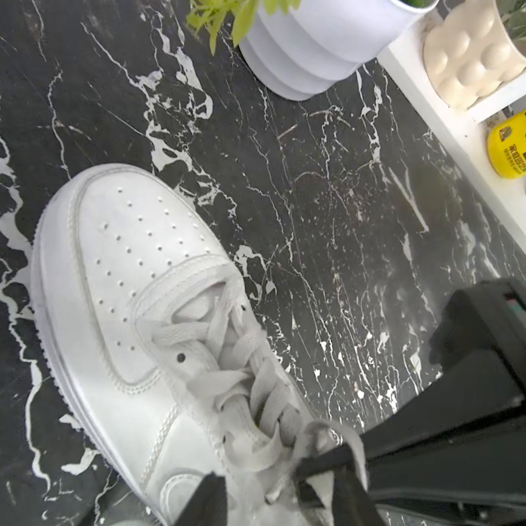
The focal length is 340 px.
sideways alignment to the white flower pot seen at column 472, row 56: 0.204 m to the right
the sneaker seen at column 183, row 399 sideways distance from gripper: 0.043 m to the left
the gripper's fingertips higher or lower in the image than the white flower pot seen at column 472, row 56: lower
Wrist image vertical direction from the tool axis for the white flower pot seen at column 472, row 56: up
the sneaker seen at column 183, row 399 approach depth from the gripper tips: 0.050 m
